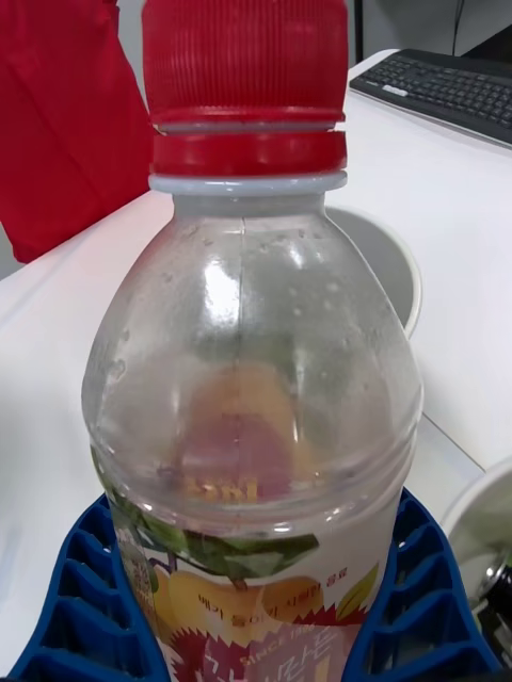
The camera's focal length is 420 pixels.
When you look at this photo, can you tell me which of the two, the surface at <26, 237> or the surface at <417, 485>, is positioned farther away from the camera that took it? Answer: the surface at <26, 237>
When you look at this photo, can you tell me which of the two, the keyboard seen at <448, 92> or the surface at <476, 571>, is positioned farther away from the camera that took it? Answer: the keyboard seen at <448, 92>
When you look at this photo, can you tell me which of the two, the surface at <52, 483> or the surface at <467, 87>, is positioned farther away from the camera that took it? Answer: the surface at <467, 87>
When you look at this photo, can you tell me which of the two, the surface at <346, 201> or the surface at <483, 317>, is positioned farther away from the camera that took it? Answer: the surface at <346, 201>
